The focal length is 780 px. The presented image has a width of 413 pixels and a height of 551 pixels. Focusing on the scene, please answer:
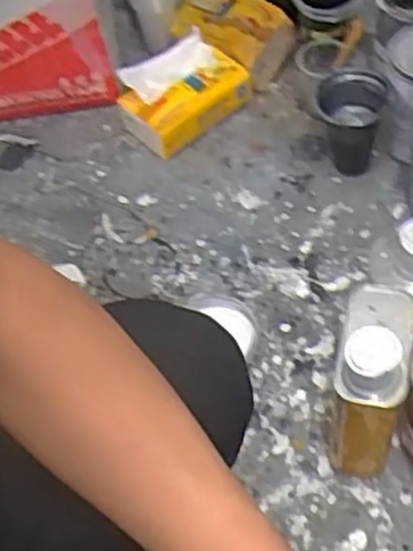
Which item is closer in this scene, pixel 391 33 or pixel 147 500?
pixel 147 500

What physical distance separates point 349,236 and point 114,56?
1.367ft

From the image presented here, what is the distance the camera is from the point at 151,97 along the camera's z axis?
1.096 metres

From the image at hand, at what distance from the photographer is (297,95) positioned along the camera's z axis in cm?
114.3

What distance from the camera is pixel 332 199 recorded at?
3.334 feet

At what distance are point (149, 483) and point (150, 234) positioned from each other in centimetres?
69.0

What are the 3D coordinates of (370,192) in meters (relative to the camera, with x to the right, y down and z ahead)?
(0.212, -0.106, 1.014)

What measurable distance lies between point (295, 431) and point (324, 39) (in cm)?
56.4

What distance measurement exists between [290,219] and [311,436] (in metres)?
0.314

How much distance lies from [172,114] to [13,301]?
2.425ft

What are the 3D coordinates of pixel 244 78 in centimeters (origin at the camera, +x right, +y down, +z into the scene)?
(5.4, -26.8, 111.8)

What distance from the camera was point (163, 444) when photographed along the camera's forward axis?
36.6 cm

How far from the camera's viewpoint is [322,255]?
96.5cm

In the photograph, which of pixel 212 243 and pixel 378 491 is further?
pixel 212 243

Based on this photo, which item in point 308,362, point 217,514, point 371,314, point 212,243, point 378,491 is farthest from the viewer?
point 212,243

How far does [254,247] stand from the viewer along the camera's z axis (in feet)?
3.245

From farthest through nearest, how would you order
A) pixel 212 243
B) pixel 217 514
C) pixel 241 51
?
pixel 241 51 → pixel 212 243 → pixel 217 514

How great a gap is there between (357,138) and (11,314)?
0.655 m

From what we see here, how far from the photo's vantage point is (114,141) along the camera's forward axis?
1.147 meters

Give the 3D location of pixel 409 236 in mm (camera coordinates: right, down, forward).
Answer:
(190, -36, 726)

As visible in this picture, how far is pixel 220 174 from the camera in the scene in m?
1.073

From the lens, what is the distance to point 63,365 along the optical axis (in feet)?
1.253

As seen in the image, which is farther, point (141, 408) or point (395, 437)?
point (395, 437)
